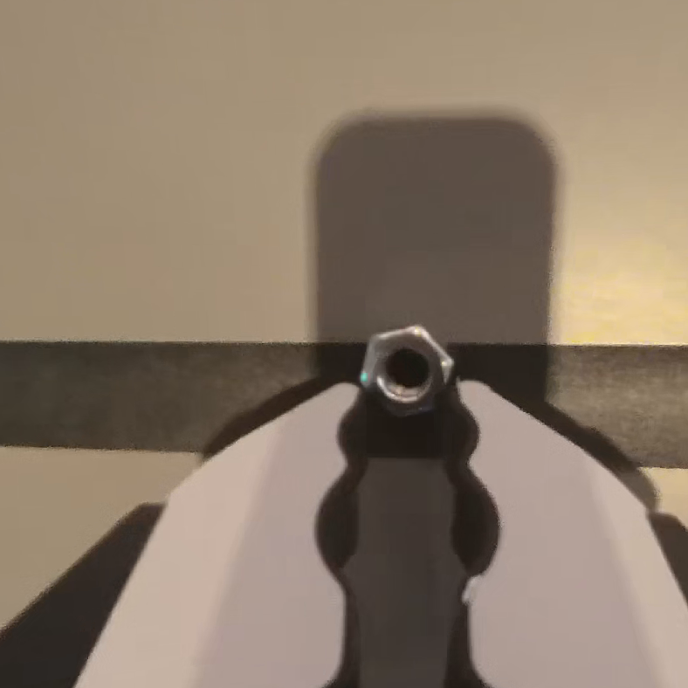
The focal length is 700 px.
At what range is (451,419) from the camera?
0.117 meters

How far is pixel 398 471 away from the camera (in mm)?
146

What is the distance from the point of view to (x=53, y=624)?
0.249 ft

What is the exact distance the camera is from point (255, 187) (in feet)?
0.498

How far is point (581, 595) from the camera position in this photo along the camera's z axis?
0.076m

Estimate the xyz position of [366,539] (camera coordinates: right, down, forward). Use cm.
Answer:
(0.6, 4.4, 14.9)

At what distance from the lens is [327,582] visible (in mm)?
80

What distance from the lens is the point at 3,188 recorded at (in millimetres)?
166

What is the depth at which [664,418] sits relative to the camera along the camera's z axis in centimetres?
13.2

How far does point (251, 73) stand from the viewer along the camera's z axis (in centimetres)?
15.1
